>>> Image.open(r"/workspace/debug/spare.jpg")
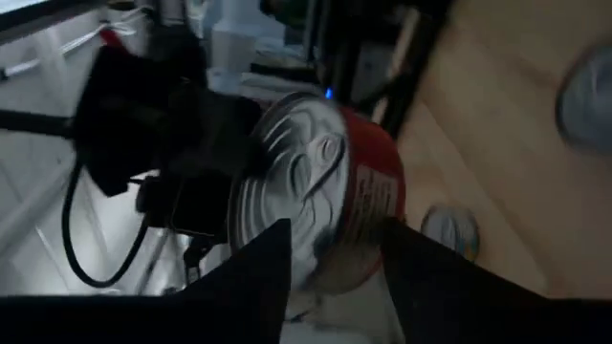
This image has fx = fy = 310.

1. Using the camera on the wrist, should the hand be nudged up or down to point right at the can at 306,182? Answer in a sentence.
To be aimed dead at the can at 306,182, I should move in my camera view up.
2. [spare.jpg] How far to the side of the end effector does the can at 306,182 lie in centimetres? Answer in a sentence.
The side offset from the fingertips to the can at 306,182 works out to 1.1 centimeters left.
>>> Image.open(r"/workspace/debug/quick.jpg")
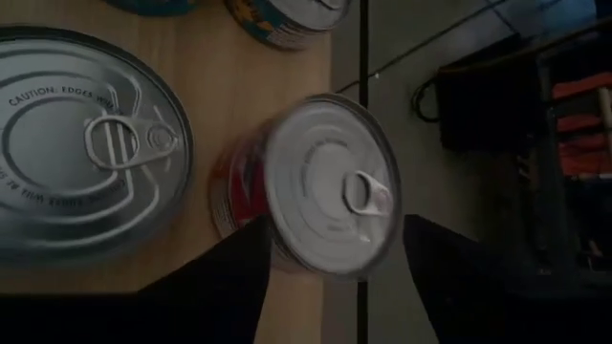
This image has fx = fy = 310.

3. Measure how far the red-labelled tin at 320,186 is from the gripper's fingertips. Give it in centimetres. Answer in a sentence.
The red-labelled tin at 320,186 sits 2.6 centimeters from the gripper's fingertips.
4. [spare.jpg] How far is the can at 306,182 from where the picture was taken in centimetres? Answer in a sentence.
The can at 306,182 has a depth from the camera of 11.9 centimeters.
